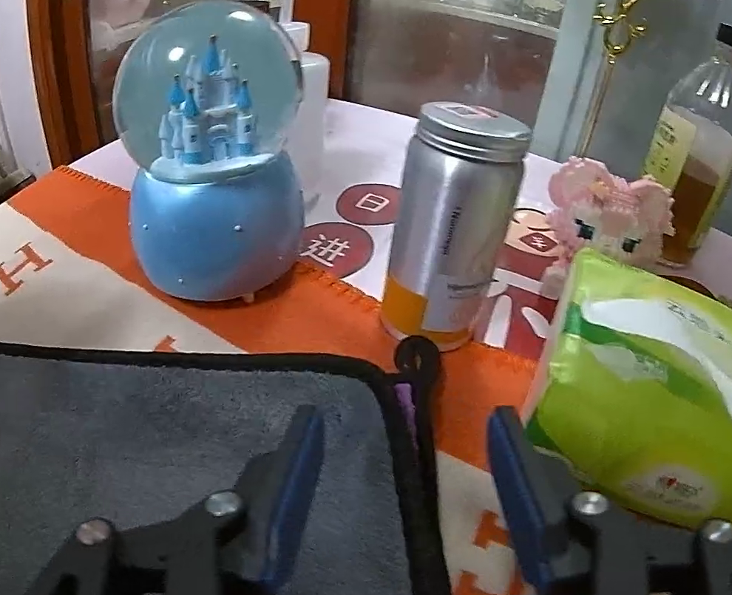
Estimate the camera's range to pixel (710, 100). (Unit: centimeters)

23.0 cm

For the log: distance between pixel (691, 269) and pixel (80, 364)? (Unit: centimeters)

43.4 cm

what is distance of pixel (424, 256) to the camera
(Unit: centimeters)

20.0 cm

Tell me which of pixel (80, 364) and pixel (691, 269) is more distant from the lens.

Pixel (691, 269)

Which is nearer in depth, pixel (181, 46) or pixel (639, 86)?

Pixel (181, 46)

Find the depth of pixel (640, 383). (Unit: centimeters)

13.5 cm

Between pixel (640, 383) and pixel (424, 256), how far is it? (Unit: centimeters)

10.6 cm

